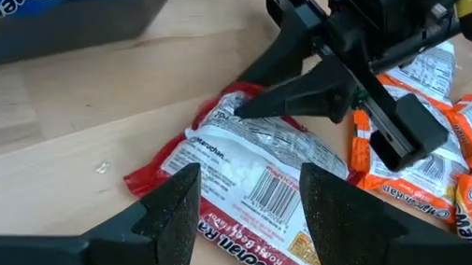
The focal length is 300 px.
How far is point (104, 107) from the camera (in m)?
0.191
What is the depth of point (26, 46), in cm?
16.1
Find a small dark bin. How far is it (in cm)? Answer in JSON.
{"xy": [97, 20], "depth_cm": 16.9}
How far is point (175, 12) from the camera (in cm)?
24.1
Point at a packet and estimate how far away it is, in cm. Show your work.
Location: (250, 152)
Endpoints: (216, 242), (294, 122)
Span in the image = √((294 − 216)² + (242 − 122)²) = 143 px
Real span ≈ 9.9 cm
Distance from the camera = focal length × real span ÷ span in the image = 300 × 9.9 ÷ 143 = 20.8 cm
